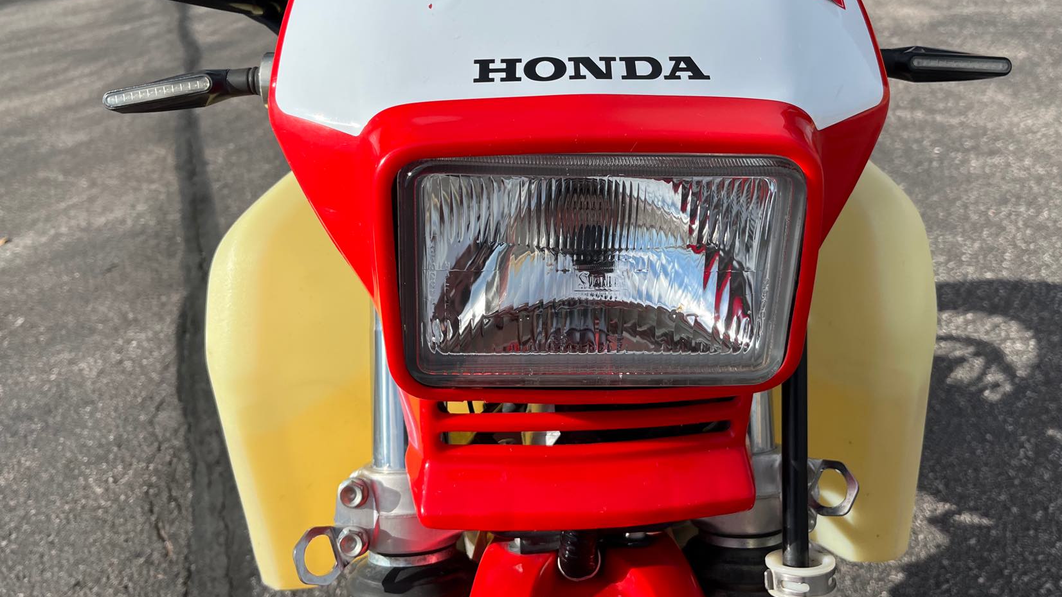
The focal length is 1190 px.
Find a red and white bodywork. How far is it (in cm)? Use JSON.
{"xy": [571, 83], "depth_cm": 52.5}
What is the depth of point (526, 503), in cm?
57.9
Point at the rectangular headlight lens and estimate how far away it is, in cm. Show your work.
Pixel: (599, 270)
Opposite edges: (403, 274), (796, 263)
Size in the image = sqrt((796 - 403)**2 + (274 - 263)**2) = 393 px
True size ~ 18.6 cm
Distance from the camera = focal length * true size / size in the image = 1190 * 18.6 / 393 = 56.3 cm
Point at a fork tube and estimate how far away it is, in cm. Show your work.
Pixel: (387, 411)
Opposite edges: (375, 310), (393, 469)
Size in the image = sqrt((393 - 375)**2 + (469 - 310)**2) = 160 px
True size ~ 9.8 cm
Distance from the camera = focal length * true size / size in the image = 1190 * 9.8 / 160 = 72.9 cm
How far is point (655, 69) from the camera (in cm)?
53.2
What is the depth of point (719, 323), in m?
0.57
